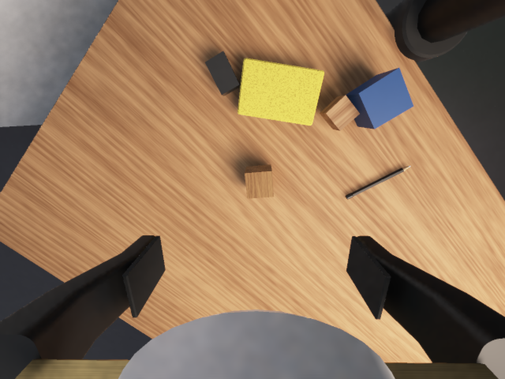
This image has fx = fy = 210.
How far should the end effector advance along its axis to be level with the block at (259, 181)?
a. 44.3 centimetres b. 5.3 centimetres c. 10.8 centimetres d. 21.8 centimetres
d
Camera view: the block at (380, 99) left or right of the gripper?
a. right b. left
a
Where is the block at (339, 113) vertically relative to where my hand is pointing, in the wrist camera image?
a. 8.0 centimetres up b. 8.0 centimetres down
a
